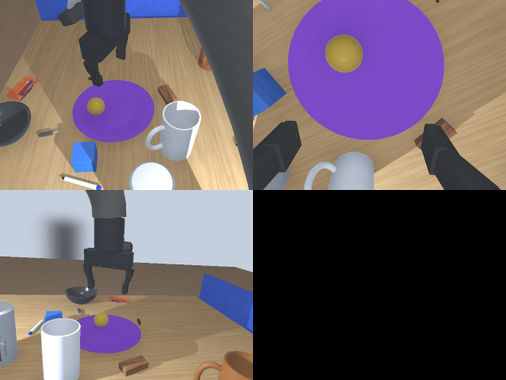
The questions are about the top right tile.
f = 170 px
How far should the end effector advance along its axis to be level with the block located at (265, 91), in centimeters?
10.1 centimeters.
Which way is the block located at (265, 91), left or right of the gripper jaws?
Left.
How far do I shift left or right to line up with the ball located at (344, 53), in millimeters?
Left by 24 millimeters.
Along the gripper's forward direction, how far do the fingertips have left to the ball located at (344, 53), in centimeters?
8.6 centimeters.
